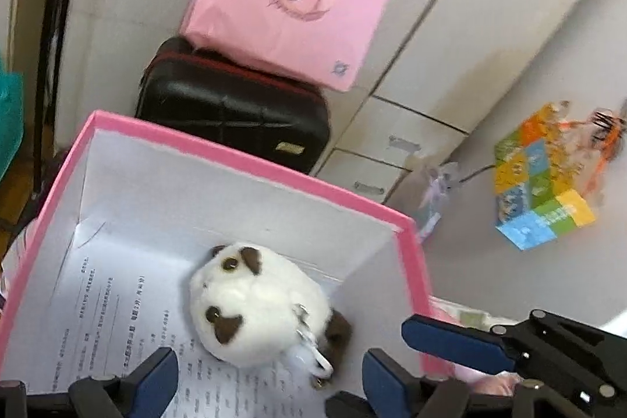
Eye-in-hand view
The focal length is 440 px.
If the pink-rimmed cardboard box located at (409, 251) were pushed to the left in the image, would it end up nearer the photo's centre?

yes

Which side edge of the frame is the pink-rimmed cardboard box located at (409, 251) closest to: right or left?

right

